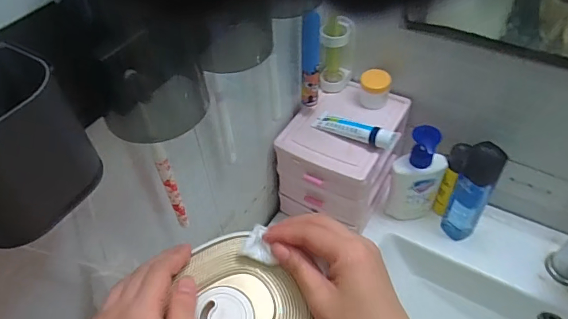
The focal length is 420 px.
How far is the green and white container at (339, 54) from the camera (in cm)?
58.6
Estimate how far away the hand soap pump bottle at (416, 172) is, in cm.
59.8
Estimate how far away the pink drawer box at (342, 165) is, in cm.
62.1
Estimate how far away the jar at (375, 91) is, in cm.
58.7
